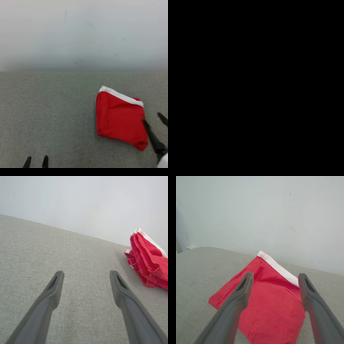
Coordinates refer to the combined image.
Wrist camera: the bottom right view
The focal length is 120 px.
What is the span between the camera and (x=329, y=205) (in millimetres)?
406

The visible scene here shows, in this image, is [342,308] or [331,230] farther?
[331,230]

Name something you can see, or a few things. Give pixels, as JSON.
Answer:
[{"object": "garment", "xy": [273, 306]}]

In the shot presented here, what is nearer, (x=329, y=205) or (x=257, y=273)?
(x=257, y=273)

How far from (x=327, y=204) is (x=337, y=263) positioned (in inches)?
10.66

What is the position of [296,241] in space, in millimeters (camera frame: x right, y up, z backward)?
(177, 90, -548)

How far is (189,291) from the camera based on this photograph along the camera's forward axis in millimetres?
336

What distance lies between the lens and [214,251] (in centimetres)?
57.6

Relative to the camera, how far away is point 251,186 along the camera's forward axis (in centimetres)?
53.5

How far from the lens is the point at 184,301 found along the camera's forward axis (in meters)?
0.31

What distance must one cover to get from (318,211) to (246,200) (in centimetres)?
35.3

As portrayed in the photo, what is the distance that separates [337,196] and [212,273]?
517 millimetres

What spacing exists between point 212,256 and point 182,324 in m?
0.31

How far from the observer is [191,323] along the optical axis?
24.9 centimetres

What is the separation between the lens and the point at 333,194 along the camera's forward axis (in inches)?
14.96

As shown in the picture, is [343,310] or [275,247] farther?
[275,247]

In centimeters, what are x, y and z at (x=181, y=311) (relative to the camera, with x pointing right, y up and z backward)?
(-17.9, -11.8, -27.9)

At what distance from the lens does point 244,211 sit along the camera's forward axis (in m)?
0.62
